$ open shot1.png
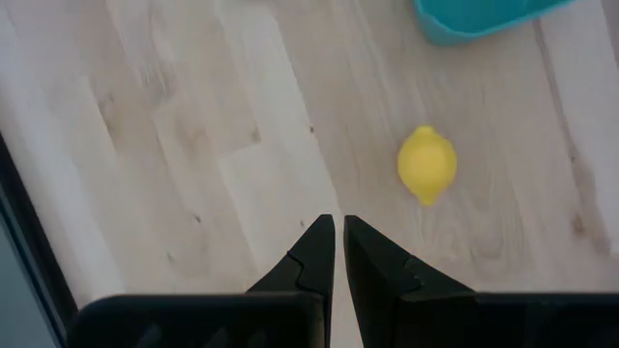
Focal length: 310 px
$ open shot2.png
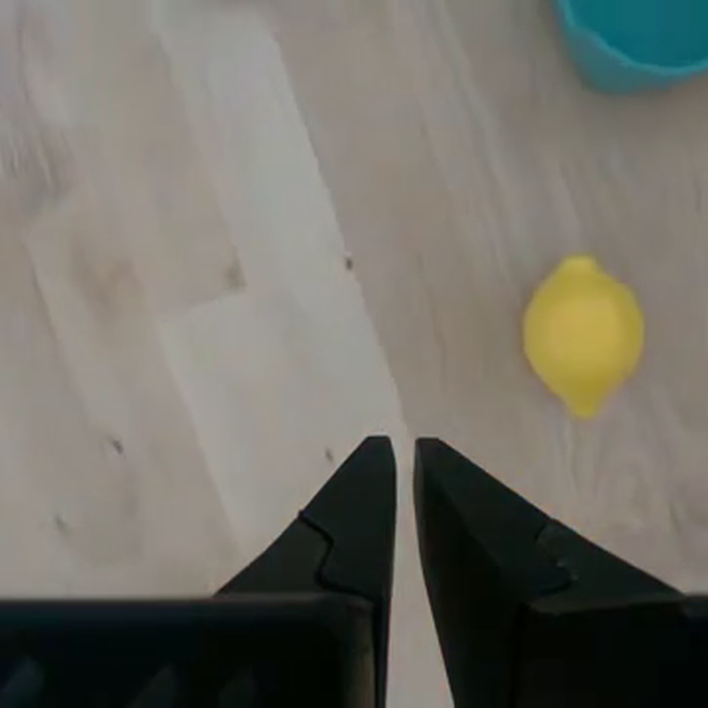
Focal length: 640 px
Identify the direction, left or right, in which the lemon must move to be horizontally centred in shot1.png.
left
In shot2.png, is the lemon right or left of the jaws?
right
